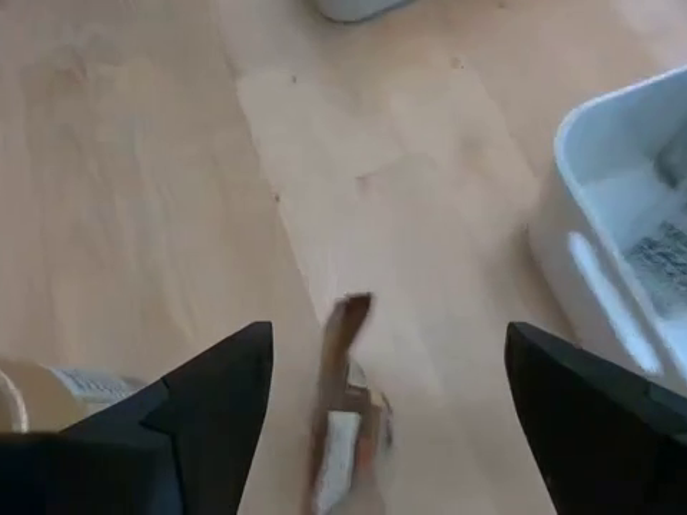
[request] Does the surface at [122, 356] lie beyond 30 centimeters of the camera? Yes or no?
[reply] No.
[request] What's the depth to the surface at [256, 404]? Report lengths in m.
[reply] 0.090 meters.
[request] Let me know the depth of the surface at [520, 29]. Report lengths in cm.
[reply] 28.6 centimeters.
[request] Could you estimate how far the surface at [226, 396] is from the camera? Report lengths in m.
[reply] 0.075 meters.
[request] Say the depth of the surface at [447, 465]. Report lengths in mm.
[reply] 214 millimeters.
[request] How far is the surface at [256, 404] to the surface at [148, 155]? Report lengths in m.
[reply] 0.244 meters.
